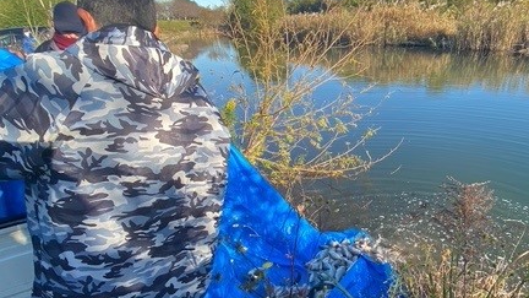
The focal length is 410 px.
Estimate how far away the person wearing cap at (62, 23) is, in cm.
176.6
